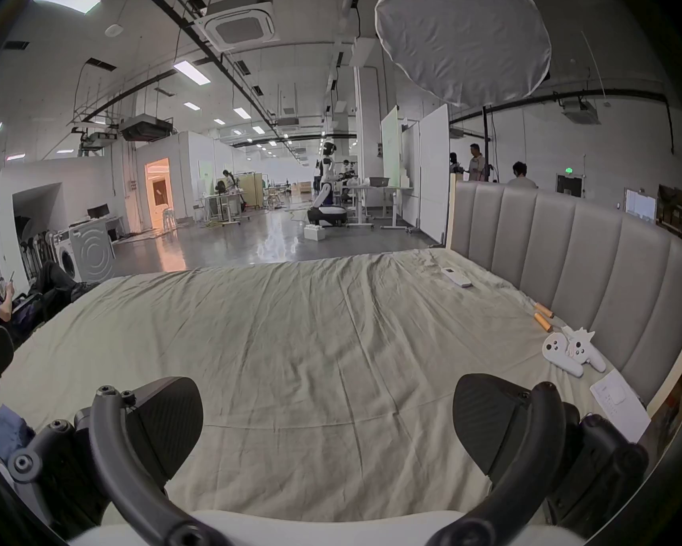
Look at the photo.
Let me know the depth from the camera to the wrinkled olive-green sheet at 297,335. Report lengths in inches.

It's 20.1 in away.

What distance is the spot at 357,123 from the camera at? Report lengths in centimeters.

About 516.7 cm from the camera.

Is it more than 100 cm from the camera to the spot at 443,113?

Yep

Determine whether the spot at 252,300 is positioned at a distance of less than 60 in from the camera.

Yep

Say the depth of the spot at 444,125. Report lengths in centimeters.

Somewhere near 207.8 cm.

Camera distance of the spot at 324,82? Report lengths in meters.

5.539 m or so.

